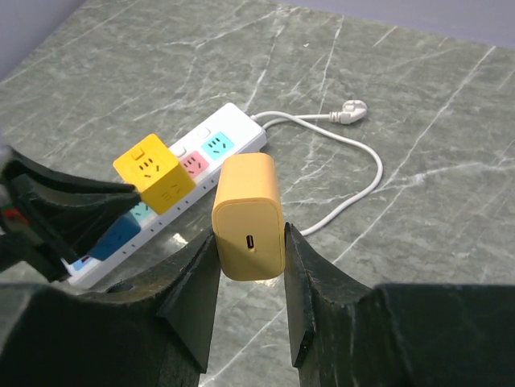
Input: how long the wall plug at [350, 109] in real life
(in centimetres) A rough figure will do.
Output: 5
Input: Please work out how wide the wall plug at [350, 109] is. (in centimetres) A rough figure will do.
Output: 3
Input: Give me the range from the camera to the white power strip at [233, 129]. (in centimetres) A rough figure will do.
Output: 43
